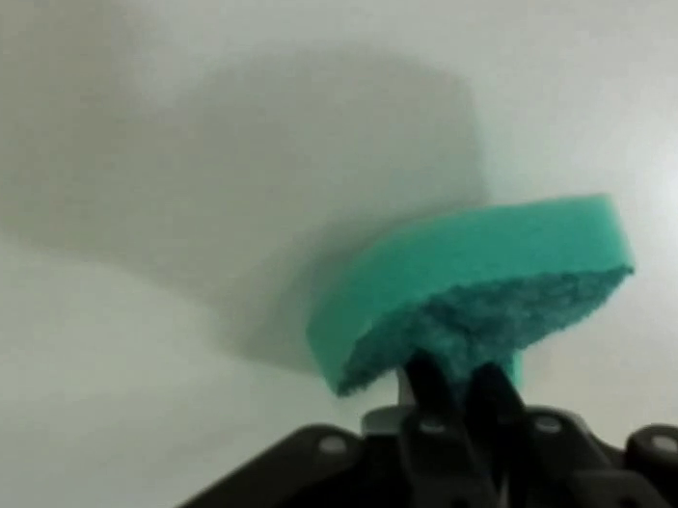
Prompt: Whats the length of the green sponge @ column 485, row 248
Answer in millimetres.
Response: 65 mm

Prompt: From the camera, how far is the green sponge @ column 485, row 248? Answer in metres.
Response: 0.133 m

